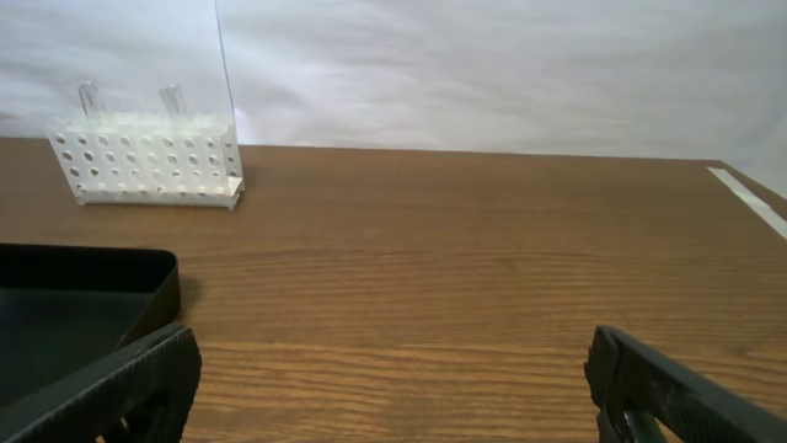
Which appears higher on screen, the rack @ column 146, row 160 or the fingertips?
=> the rack @ column 146, row 160
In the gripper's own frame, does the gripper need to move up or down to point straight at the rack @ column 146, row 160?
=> down
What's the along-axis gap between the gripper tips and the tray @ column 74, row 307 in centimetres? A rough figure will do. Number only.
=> 18
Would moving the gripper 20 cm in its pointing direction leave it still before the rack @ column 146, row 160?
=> yes
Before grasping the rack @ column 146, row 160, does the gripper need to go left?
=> yes
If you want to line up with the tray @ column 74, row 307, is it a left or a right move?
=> left
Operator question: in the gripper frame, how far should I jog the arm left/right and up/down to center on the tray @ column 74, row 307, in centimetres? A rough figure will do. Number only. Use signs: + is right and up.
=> (-26, -14)
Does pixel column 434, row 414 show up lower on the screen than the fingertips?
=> yes
